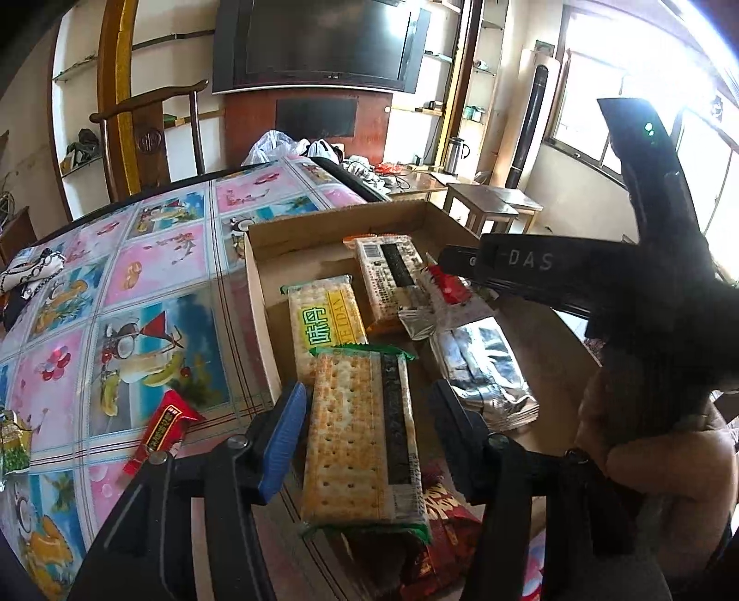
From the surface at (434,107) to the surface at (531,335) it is 220.6 centimetres.
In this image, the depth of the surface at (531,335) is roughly 20.7 centimetres.
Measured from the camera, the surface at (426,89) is 158.9 centimetres away.
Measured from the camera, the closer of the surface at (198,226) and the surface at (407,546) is the surface at (407,546).
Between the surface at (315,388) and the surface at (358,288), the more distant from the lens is the surface at (358,288).
